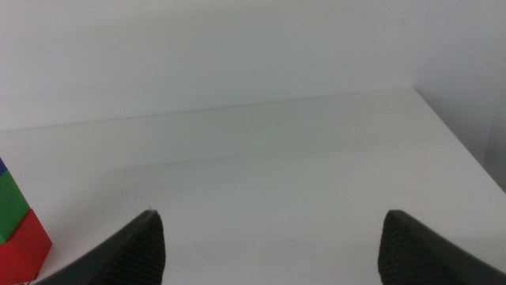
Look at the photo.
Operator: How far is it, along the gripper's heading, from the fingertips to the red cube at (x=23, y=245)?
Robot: 7.3 inches
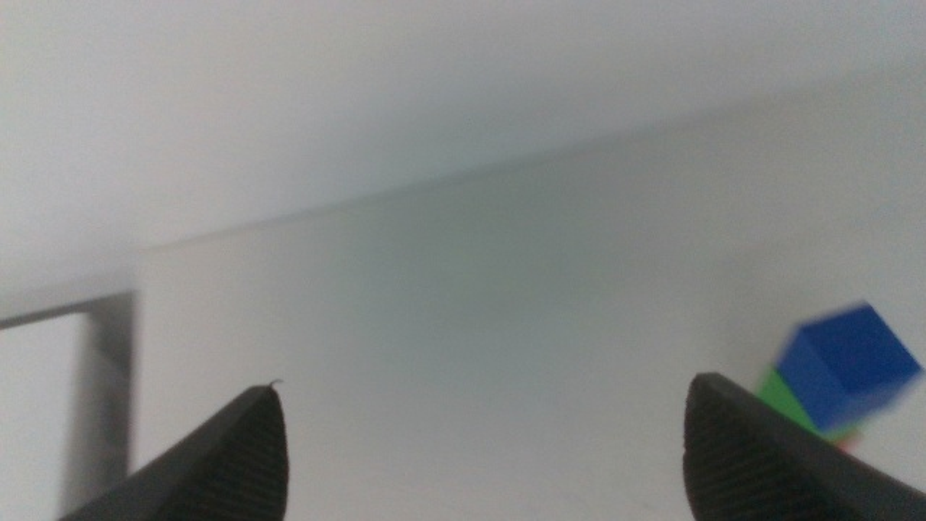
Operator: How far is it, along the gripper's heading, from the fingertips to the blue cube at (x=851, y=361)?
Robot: 9.1 inches
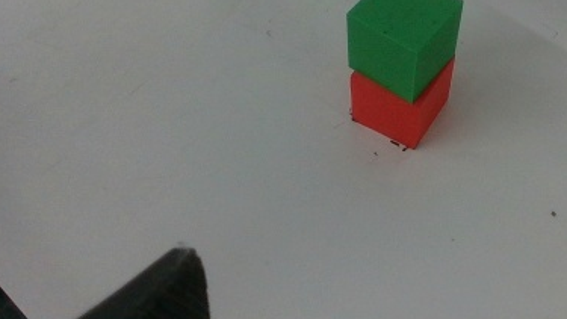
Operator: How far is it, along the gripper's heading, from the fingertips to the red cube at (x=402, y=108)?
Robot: 12.2 inches
